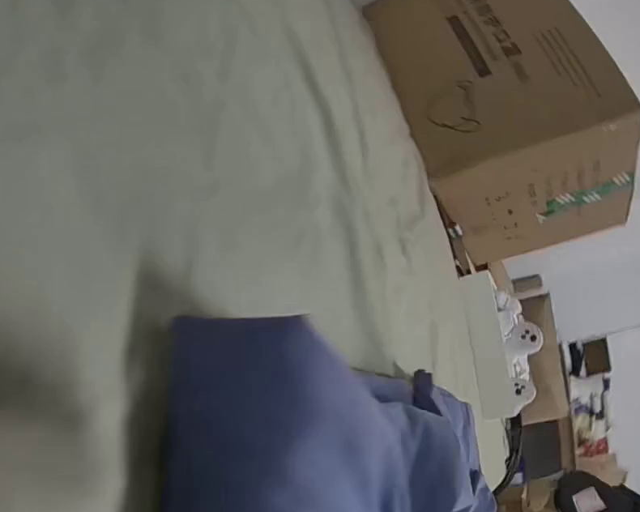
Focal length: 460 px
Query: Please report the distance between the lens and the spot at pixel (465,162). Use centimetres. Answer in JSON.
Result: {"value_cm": 92.7}
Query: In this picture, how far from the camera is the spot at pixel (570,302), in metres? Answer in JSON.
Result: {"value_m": 2.852}
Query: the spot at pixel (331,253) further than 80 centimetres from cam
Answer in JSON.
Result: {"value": false}
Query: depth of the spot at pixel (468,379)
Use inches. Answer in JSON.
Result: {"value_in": 28.6}
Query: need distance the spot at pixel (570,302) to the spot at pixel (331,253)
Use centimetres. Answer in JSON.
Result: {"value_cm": 304.5}
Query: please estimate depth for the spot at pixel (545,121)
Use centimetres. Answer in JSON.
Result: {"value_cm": 86.8}
